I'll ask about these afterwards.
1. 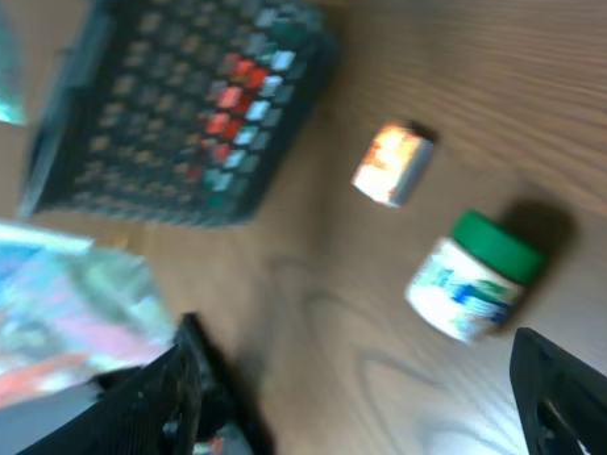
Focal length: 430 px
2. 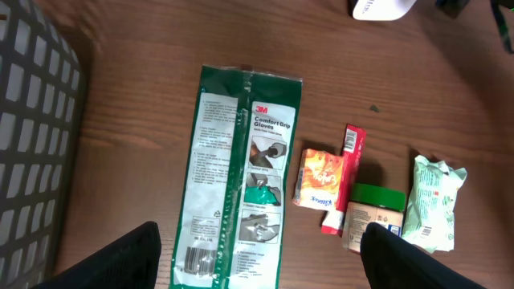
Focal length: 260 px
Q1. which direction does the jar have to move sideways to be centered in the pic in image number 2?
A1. Left

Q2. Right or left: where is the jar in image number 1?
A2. Right

